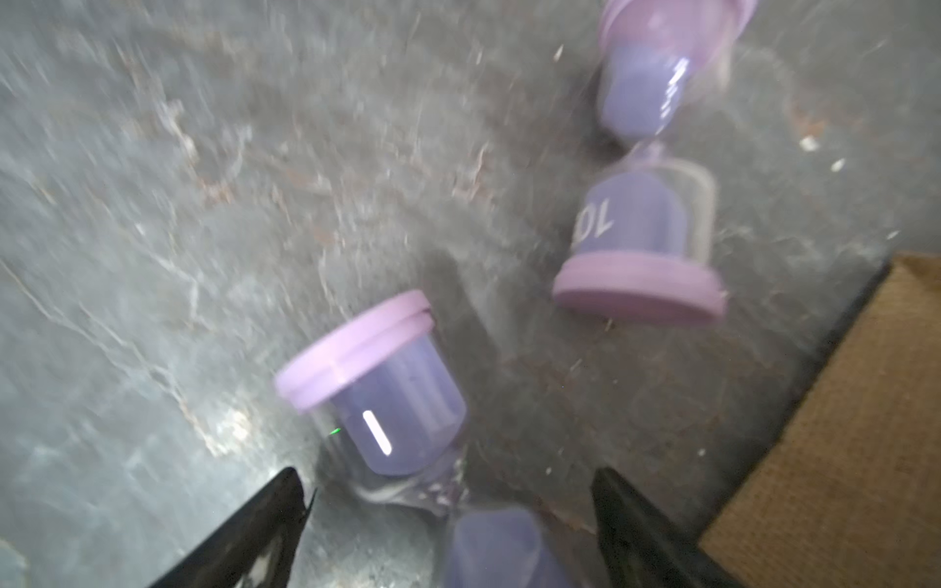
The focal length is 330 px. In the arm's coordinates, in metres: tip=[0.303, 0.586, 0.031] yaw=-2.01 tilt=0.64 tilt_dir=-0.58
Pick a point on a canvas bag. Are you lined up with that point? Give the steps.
Canvas bag: at (839, 432)
Spot straight below the gripper: (454, 468)
Offset right in the image: about 0.122 m
Offset up in the image: about 0.012 m
Image right, in the arm's axes = (cos(yaw), sin(yaw)) = (cos(-2.01), sin(-2.01)) = (-0.425, -0.905)
Image up, in the arm's axes = (-sin(yaw), cos(yaw)) = (0.905, -0.425)
Move = offset right * image right + offset up * image up = 0.122 * (-0.425, -0.905) + 0.012 * (0.905, -0.425) = (-0.041, -0.116) m
Goal = tip + move = (0.303, 0.586) + (-0.041, -0.116) = (0.262, 0.470) m
Distance to move = sqrt((-0.041)^2 + (-0.116)^2) = 0.123 m
Lined up (within 0.02 m)? 0.123 >= 0.02, so no
